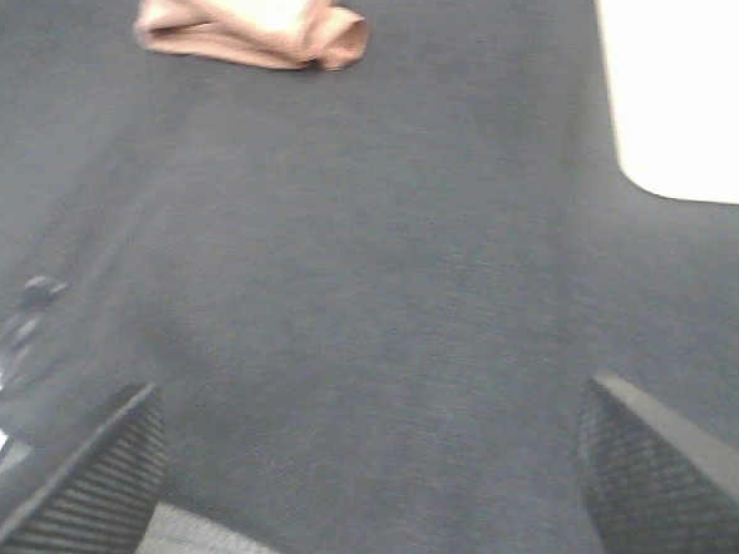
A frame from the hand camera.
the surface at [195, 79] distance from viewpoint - 0.40 m
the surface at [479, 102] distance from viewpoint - 0.38 m
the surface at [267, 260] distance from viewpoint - 0.33 m
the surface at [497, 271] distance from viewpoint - 0.32 m
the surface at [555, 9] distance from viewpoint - 0.42 m
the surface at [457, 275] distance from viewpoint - 0.32 m
